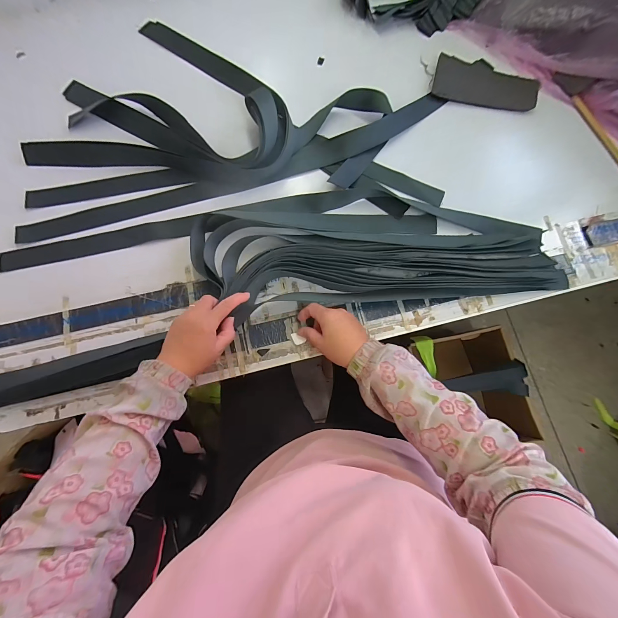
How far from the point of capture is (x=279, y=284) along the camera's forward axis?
1.634 feet

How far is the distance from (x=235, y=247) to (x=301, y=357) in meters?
0.21

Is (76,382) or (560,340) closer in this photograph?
(76,382)

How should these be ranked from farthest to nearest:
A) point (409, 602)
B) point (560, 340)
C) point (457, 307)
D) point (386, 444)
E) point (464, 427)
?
1. point (560, 340)
2. point (457, 307)
3. point (386, 444)
4. point (464, 427)
5. point (409, 602)

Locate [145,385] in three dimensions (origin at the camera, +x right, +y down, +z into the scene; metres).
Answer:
(-0.192, 0.090, 0.336)

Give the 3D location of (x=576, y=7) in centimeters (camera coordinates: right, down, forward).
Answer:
(48.8, -55.1, 52.1)

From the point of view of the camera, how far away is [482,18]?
1.955 ft

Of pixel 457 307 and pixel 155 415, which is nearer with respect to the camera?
pixel 155 415

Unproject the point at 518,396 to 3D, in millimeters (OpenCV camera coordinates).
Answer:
(690, 289, 940)

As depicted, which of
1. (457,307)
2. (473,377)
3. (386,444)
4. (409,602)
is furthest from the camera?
(473,377)

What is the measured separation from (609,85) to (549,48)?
132 mm

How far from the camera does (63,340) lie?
18.27 inches

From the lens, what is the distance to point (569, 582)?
0.583 feet

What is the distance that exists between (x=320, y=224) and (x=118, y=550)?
0.50m

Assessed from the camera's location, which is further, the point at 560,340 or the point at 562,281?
the point at 560,340

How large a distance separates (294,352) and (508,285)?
379mm

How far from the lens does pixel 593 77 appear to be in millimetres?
548

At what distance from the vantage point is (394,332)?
0.48 metres

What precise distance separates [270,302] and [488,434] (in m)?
0.35

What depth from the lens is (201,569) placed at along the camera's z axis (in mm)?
223

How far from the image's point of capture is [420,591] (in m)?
0.17

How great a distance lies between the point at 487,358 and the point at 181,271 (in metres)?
1.06

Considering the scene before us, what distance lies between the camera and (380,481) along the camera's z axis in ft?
0.95
